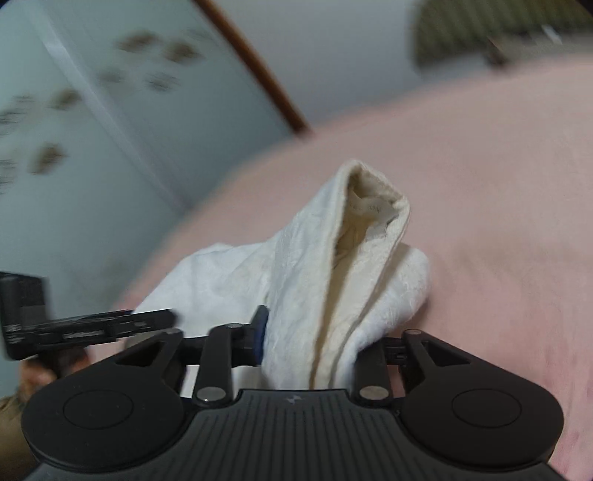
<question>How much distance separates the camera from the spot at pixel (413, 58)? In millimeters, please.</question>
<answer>It's roughly 876 mm from the lens.</answer>
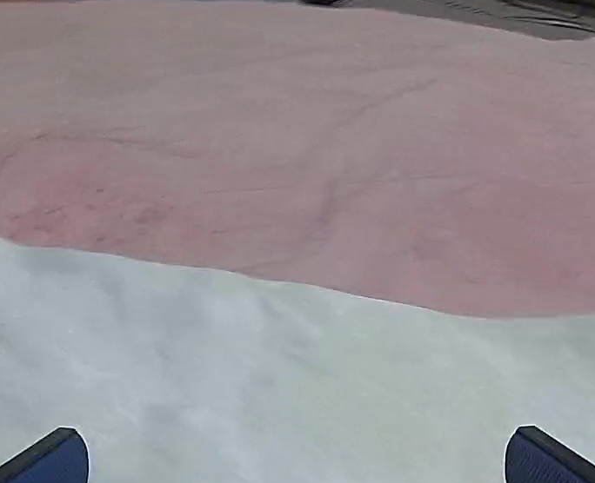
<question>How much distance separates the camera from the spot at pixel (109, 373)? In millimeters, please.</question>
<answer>It's roughly 190 mm from the lens.</answer>
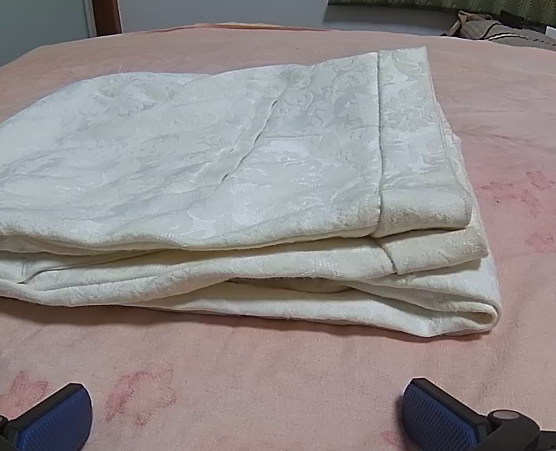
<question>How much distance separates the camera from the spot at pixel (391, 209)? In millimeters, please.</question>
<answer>It's roughly 155 mm from the lens.</answer>
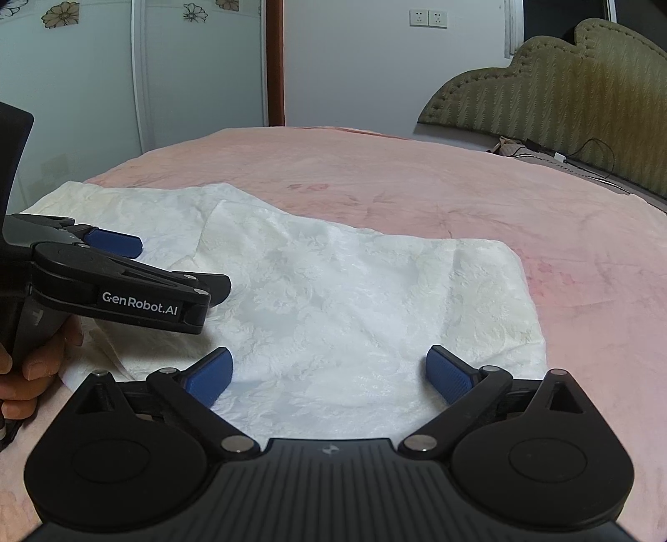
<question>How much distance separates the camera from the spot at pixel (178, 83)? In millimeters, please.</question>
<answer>It's roughly 873 mm from the lens.</answer>
